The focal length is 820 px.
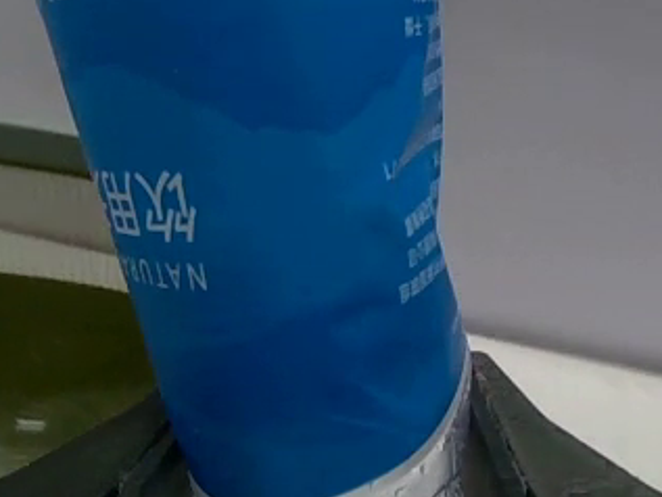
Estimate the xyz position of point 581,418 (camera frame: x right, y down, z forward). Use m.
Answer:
(0.227, 0.154, 0.726)

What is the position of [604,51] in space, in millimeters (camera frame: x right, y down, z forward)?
(182, -131, 539)

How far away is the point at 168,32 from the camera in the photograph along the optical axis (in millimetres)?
87

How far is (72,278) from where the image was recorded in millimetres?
481

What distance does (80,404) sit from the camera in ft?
1.79

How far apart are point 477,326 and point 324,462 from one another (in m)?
0.68

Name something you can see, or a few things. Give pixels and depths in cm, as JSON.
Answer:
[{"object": "blue-labelled plastic bottle", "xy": [259, 184], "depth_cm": 9.2}]

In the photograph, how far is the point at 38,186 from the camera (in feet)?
1.44

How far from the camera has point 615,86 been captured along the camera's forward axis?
559mm

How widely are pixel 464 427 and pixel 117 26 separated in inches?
2.87

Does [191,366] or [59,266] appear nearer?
[191,366]

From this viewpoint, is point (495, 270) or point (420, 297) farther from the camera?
point (495, 270)

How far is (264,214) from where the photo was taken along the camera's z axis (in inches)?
3.67

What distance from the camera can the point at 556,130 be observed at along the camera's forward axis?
0.59m

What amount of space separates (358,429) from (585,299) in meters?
0.66

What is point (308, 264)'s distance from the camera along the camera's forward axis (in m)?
0.10

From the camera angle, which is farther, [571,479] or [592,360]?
[592,360]

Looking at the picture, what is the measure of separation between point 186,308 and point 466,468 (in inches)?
2.00
